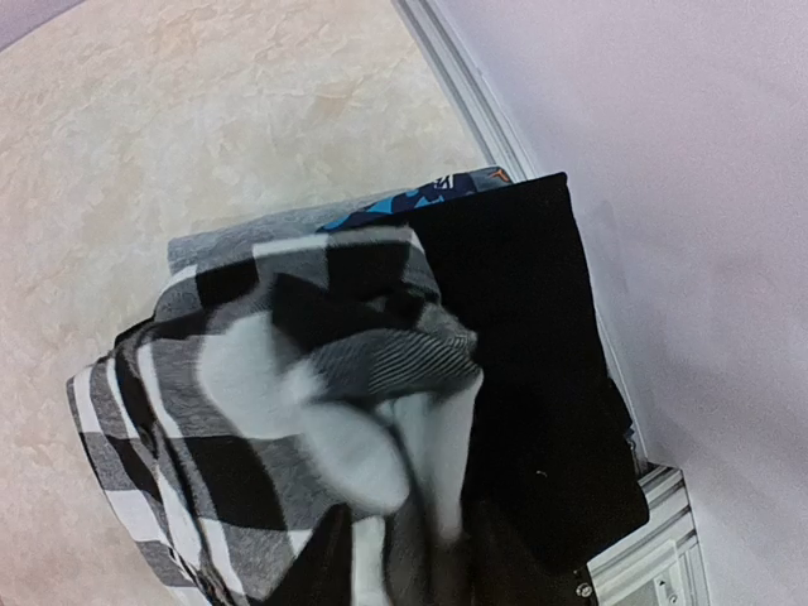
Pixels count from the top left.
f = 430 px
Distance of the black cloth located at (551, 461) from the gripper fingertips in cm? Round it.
14 cm

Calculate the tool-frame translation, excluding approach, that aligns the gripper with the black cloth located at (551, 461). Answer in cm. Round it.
8 cm right; 8 cm down

